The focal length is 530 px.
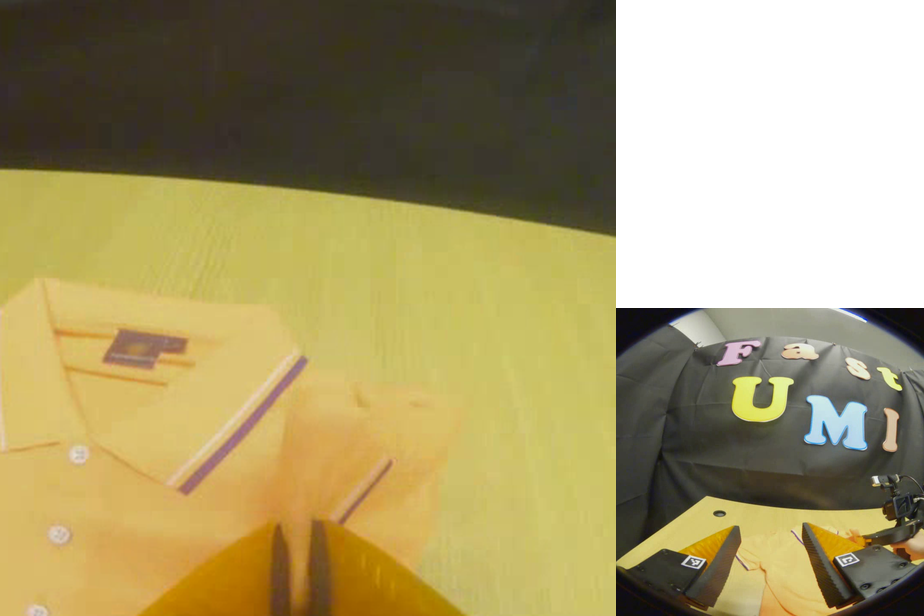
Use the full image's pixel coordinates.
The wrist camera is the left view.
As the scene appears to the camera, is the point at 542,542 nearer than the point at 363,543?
No

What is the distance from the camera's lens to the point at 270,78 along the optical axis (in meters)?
0.374

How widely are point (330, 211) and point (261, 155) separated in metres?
0.083

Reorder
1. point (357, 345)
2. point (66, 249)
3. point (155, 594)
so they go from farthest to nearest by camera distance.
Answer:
point (66, 249)
point (357, 345)
point (155, 594)

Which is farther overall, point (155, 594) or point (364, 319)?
point (364, 319)

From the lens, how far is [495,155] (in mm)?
411

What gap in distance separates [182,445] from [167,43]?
1.119ft

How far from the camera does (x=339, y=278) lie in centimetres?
33.2

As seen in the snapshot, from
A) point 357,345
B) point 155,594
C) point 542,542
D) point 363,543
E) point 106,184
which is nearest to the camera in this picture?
point 363,543

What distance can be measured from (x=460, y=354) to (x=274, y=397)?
0.372 feet

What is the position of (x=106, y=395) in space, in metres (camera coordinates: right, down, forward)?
(-0.096, 0.047, 0.229)

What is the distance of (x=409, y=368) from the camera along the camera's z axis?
27.6 cm

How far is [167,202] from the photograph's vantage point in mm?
387

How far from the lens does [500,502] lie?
0.696 ft

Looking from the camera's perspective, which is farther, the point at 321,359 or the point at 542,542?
the point at 321,359

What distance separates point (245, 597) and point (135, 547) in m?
0.098

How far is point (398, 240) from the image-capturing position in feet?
1.239

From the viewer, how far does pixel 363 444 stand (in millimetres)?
226

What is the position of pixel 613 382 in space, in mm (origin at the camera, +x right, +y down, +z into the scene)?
(191, 53, 279)

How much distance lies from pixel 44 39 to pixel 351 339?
14.74 inches

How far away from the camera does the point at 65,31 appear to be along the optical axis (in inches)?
13.26

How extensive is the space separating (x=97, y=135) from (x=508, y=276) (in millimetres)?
361

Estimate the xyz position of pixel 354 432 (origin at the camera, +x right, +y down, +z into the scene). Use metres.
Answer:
(0.022, 0.065, 0.232)
